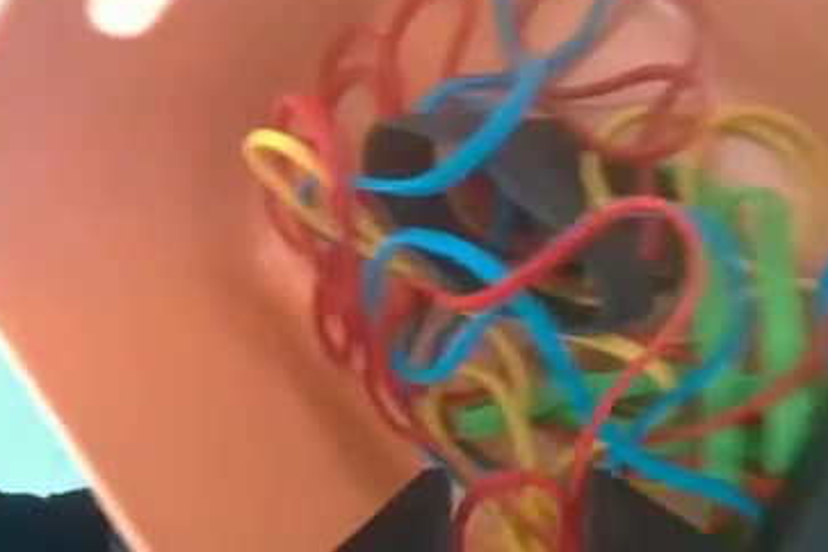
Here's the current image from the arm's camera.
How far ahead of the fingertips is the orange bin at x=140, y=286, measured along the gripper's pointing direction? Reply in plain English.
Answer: About 6.3 cm, forward only.
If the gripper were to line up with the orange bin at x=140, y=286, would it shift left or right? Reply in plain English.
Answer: Left!
